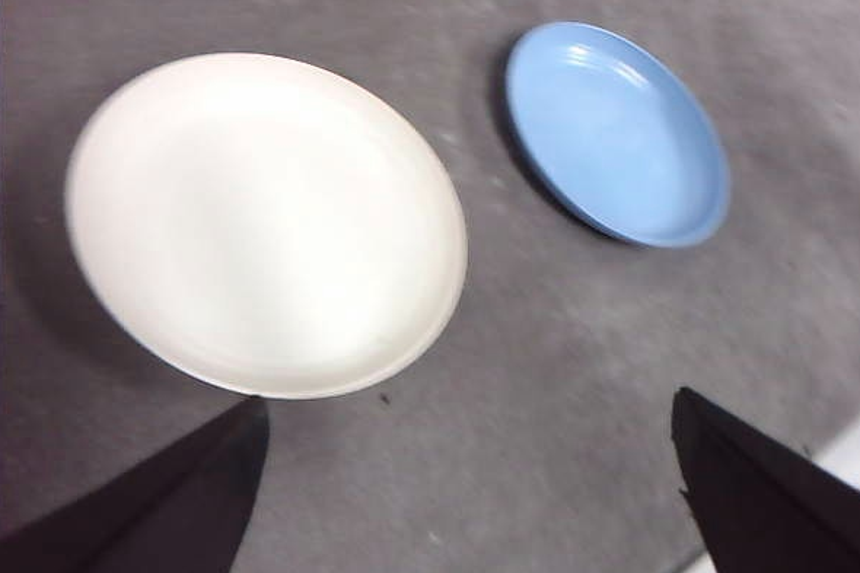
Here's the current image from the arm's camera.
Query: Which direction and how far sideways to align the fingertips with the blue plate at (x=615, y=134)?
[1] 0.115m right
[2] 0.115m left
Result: 1
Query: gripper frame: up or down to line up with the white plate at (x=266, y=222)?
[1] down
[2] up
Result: 1
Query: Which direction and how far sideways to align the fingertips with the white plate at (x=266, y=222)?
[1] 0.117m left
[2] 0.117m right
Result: 1
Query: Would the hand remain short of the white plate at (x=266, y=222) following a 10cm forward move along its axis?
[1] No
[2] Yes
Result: 2
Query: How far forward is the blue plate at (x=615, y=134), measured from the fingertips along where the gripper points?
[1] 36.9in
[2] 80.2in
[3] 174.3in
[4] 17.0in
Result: 4
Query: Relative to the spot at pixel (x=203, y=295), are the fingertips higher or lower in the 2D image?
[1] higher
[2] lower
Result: 2
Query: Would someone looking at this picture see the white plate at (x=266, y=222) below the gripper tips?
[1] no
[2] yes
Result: 1
